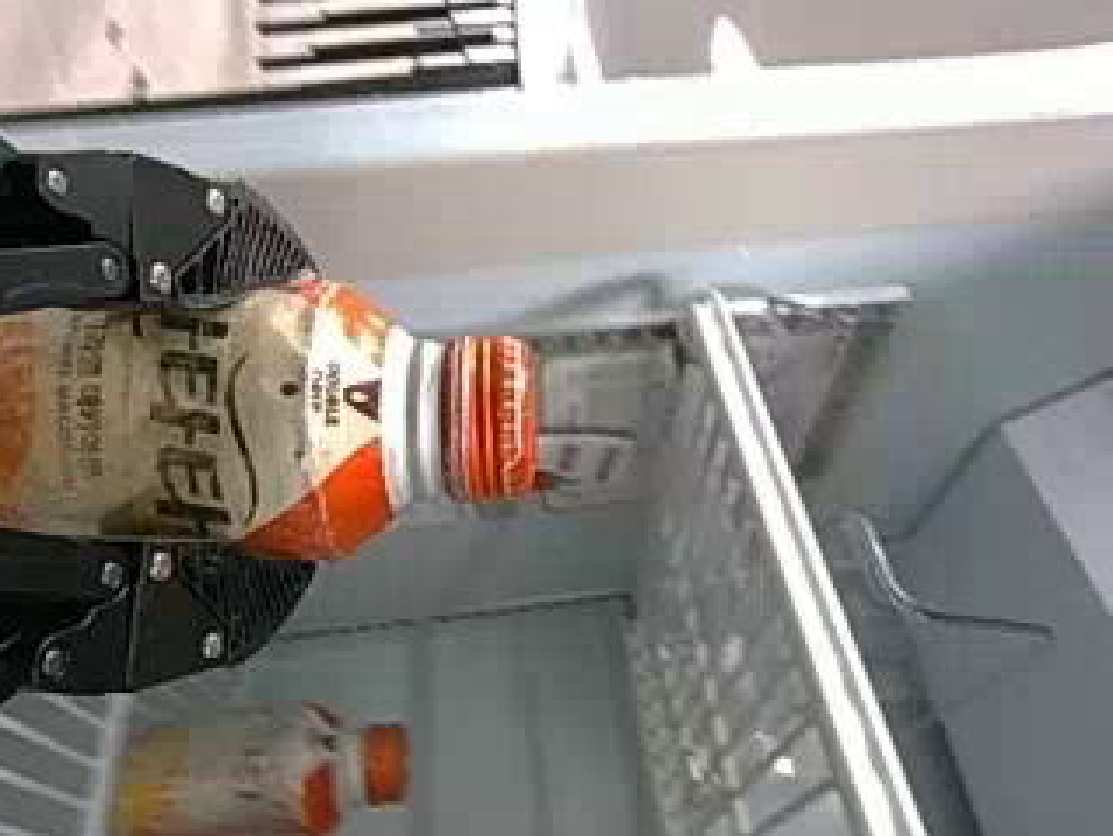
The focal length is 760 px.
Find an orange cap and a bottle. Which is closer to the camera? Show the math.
Orange cap: pixel (484, 466), depth ≈ 13.6 cm
Bottle: pixel (264, 774), depth ≈ 34.4 cm
Depths: 13.6 < 34.4
Answer: orange cap
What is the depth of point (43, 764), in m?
0.311
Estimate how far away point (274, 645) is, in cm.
54.2
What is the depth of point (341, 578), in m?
0.476
